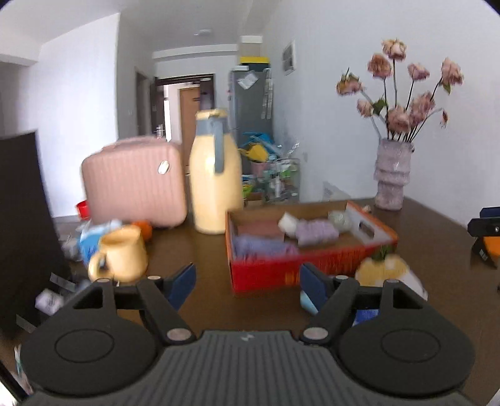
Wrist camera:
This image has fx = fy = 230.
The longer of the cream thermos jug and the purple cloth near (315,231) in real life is the cream thermos jug.
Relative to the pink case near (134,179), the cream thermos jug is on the right in the image.
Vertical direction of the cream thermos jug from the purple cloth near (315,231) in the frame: up
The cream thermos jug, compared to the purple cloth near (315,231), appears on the left side in the image.
